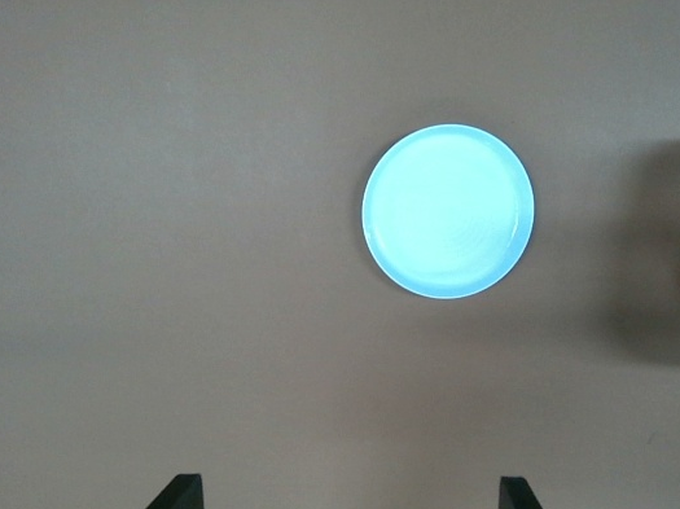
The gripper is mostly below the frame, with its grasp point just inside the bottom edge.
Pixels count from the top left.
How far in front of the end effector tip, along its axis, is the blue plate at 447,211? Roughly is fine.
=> about 16 in
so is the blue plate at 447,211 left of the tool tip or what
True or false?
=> false
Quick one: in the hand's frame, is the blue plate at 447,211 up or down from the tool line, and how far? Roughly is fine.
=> up by 6 in
